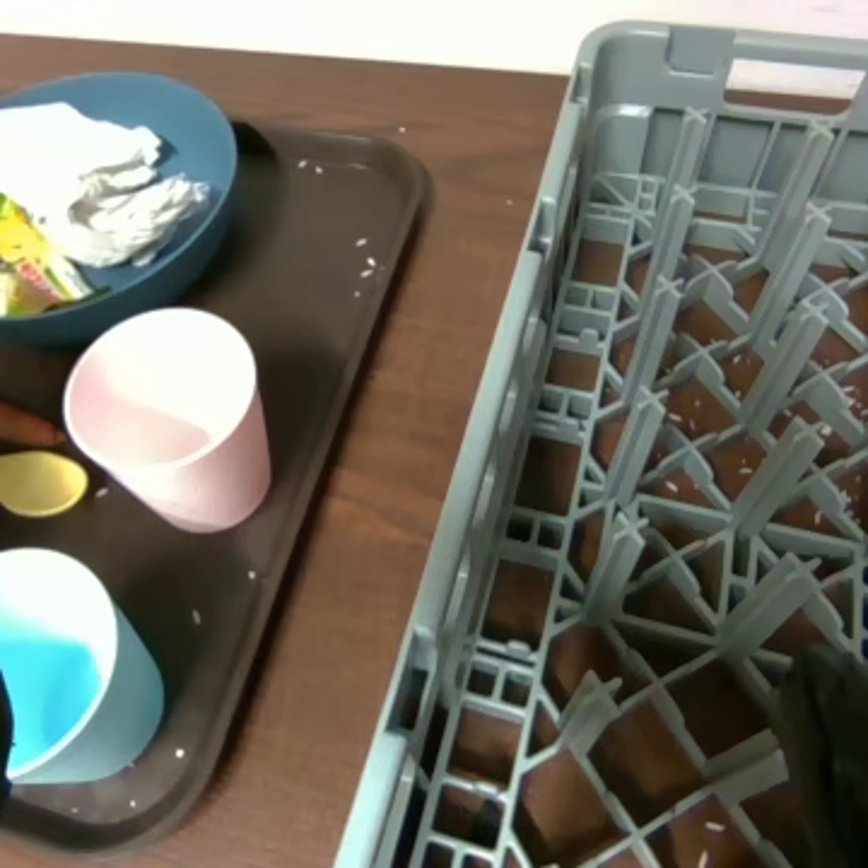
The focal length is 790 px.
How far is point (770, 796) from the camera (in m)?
0.28
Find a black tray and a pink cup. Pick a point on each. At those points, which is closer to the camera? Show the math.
Black tray: at (329, 189), depth ≈ 47.9 cm
Pink cup: at (162, 401), depth ≈ 34.7 cm
Depths: 34.7 < 47.9
Closer to the camera: pink cup
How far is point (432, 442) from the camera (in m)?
0.38
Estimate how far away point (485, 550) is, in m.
0.30
